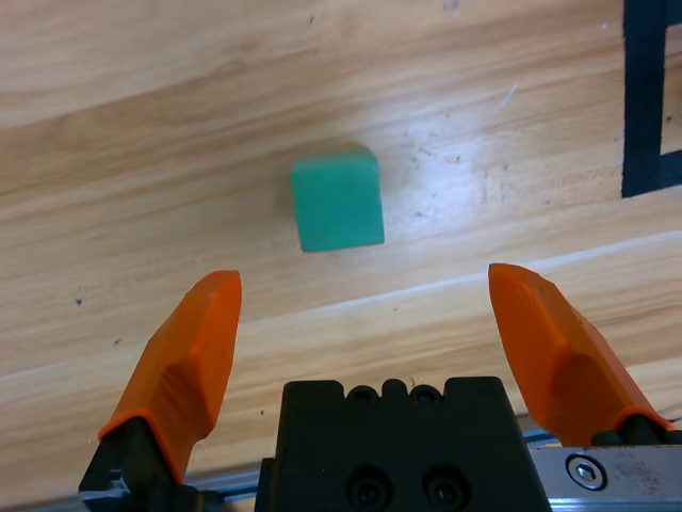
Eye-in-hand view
pixel (554, 186) → pixel (244, 326) length (inches) = 8
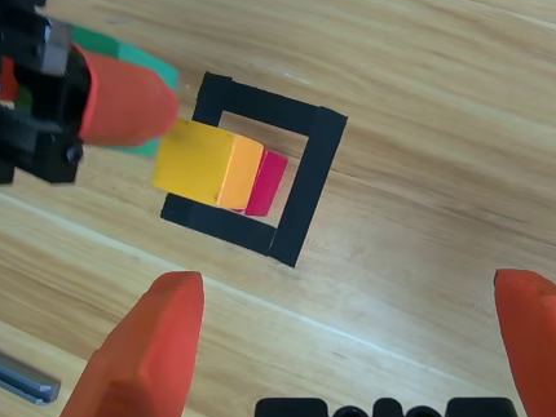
pixel (91, 283) → pixel (278, 89) length (inches) = 8
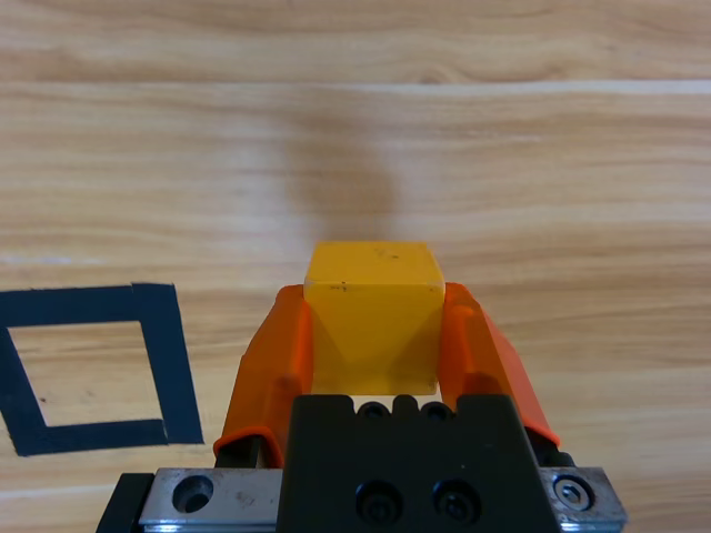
pixel (696, 297) → pixel (6, 210) length (inches) = 14
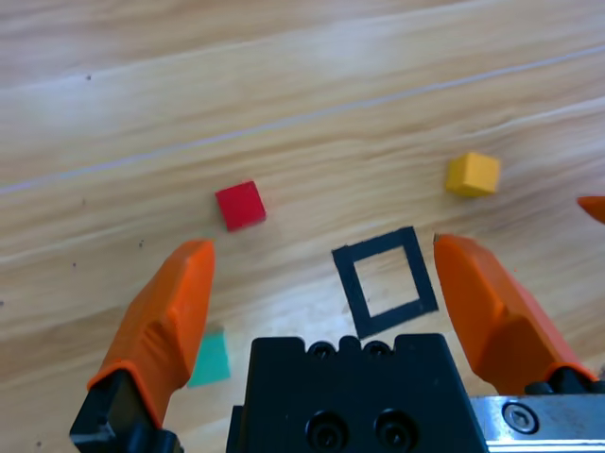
pixel (126, 431) → pixel (539, 130) length (inches) = 22
